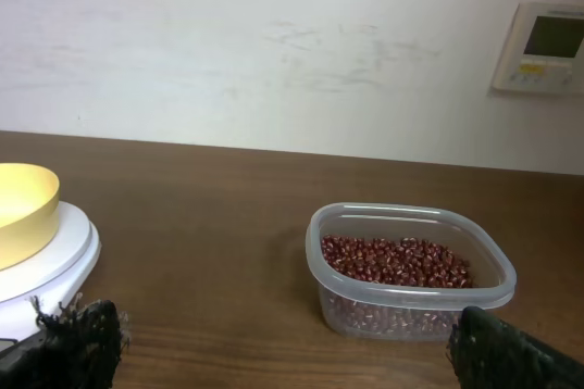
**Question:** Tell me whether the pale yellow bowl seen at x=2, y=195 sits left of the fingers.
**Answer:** Yes.

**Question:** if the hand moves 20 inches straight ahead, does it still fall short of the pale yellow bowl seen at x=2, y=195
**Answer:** No.

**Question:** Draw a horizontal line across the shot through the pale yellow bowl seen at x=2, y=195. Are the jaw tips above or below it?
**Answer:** Below.

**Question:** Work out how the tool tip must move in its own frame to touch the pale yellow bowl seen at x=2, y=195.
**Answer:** Left 10.8 inches, then down 2.7 inches, then forward 9.0 inches.

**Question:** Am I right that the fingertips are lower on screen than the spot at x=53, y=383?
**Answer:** No.

